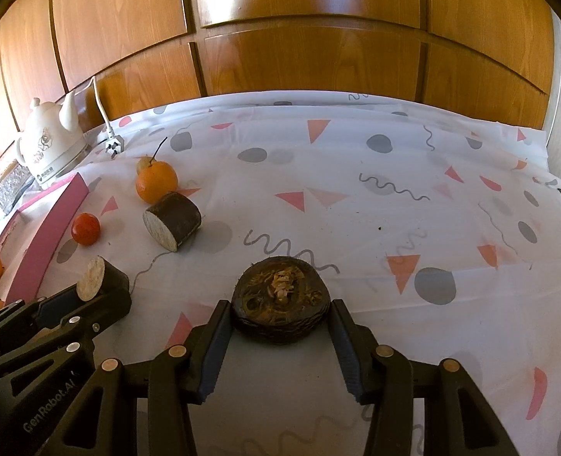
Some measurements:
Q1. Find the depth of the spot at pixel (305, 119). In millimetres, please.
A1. 239 millimetres

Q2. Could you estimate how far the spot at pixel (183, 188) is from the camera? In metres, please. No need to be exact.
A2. 0.21 metres

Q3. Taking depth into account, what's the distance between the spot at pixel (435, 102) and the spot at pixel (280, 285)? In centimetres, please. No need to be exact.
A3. 43 centimetres

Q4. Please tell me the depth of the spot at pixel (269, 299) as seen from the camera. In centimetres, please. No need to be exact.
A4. 10 centimetres

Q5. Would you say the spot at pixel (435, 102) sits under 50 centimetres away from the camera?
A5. Yes

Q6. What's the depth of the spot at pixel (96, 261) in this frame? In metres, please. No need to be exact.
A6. 0.12 metres

